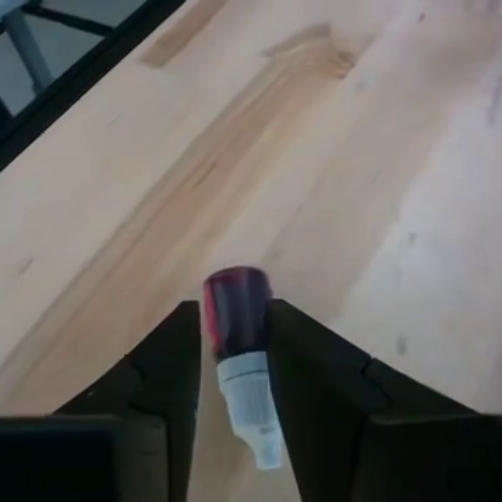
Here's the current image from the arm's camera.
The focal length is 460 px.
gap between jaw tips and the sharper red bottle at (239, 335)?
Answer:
0.5 centimetres.
